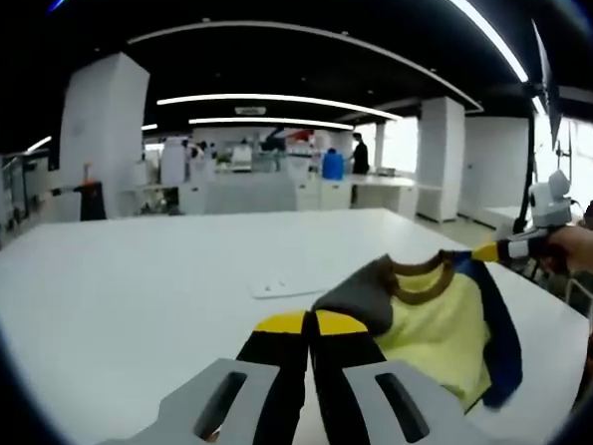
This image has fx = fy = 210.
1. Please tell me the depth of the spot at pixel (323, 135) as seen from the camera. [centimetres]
approx. 528.0 centimetres
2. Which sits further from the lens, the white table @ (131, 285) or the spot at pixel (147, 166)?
the spot at pixel (147, 166)
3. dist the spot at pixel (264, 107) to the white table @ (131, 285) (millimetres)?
approx. 5689 millimetres
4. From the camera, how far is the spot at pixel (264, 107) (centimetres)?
approx. 504.3 centimetres
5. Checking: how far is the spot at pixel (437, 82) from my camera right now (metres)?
approx. 2.648 metres
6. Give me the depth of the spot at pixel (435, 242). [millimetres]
approx. 643 millimetres
